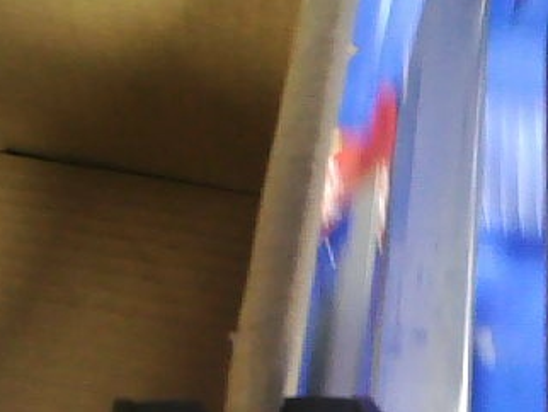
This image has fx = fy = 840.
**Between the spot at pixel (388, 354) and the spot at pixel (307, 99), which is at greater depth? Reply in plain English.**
The spot at pixel (388, 354), I'd say.

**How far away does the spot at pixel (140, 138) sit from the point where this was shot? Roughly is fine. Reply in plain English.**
The depth is 318 millimetres.

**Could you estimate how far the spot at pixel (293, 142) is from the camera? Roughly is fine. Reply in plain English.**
Roughly 125 millimetres from the viewpoint.

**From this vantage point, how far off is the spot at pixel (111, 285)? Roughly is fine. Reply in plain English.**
311 millimetres.

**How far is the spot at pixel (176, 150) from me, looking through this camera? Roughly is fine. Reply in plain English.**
321 millimetres from the camera.

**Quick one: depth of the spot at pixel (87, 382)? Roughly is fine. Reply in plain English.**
Depth: 290 millimetres.

